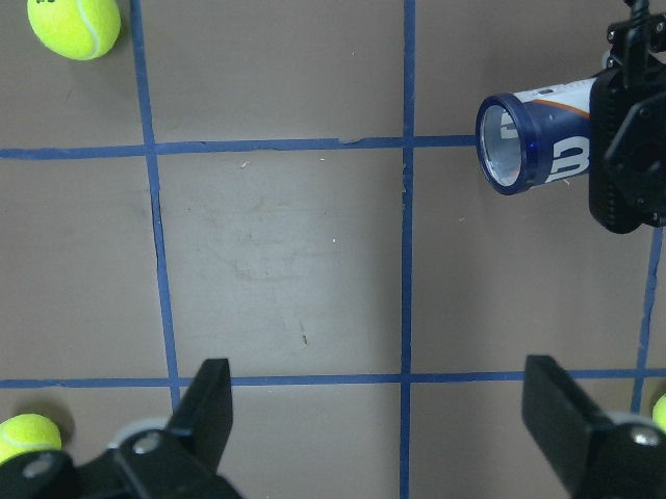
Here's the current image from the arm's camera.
Quick one: in the hand's frame, is the can at (533,132) up or down from the tool line, and how far (centimetres)? Answer in a sentence.
You need 7.9 centimetres up.
does the gripper need to shift right to line up with the can at (533,132)
Write 1 for yes and 0 for no.
1
depth of the can at (533,132)
Report lengths in centimetres. Tell me briefly.
32.6 centimetres, roughly.
